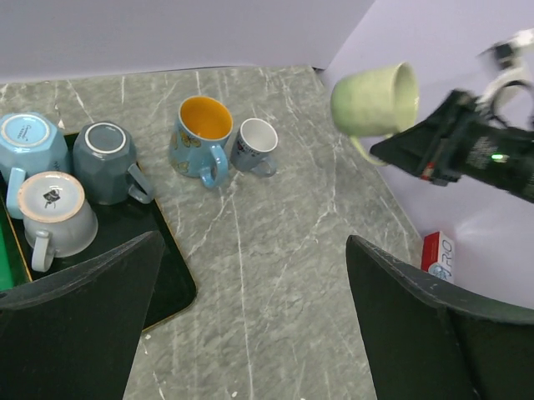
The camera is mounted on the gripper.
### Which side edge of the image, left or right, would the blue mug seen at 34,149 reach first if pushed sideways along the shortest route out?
Left.

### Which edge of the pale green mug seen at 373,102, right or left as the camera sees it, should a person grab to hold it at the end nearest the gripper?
Left.

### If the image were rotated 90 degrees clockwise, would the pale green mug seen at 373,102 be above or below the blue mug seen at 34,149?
Below.

